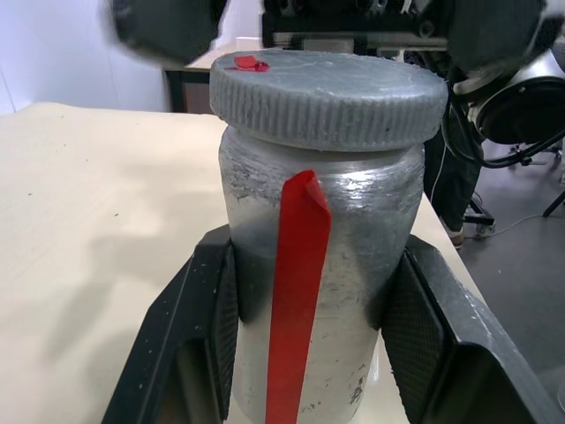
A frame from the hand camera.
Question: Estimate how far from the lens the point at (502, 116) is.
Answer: approximately 28.1 cm

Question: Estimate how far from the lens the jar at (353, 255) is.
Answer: approximately 6.6 cm

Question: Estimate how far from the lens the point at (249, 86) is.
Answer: approximately 5.9 cm

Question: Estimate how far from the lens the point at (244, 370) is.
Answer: approximately 9.2 cm

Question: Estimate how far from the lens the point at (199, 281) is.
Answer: approximately 6.8 cm

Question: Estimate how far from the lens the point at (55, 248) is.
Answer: approximately 29.6 cm

